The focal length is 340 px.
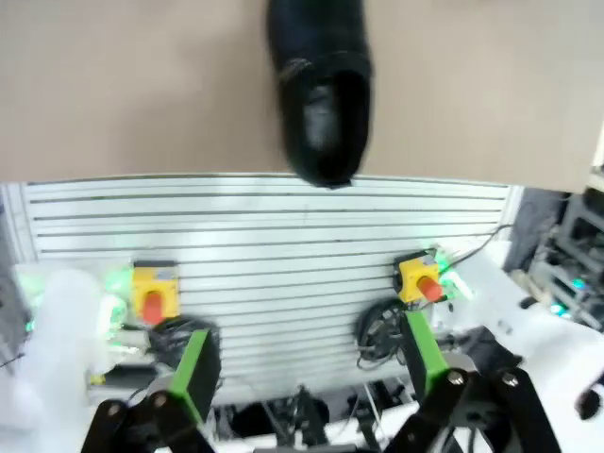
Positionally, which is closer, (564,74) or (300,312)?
(564,74)

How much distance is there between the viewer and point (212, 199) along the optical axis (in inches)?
20.42

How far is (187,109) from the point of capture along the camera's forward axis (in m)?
0.322

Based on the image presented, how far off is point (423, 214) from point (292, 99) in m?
0.445

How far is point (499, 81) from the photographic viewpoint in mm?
398

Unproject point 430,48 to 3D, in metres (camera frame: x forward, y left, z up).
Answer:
(0.355, -0.154, 0.223)

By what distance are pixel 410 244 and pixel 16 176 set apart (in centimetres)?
66.9

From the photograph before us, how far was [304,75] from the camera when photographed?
261 mm

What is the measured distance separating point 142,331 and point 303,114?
1.604ft

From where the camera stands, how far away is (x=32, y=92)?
0.842 feet

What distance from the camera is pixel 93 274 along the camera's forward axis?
19.90 inches

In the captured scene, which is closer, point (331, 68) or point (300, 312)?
point (331, 68)

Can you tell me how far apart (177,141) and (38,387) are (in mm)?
351

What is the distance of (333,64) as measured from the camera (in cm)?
25.2

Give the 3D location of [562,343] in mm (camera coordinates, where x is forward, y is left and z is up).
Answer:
(458, -455, -195)

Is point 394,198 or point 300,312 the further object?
point 300,312

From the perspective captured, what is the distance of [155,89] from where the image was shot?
30.2 centimetres

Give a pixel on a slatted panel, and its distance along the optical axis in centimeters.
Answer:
(284, 255), 60.0 centimeters
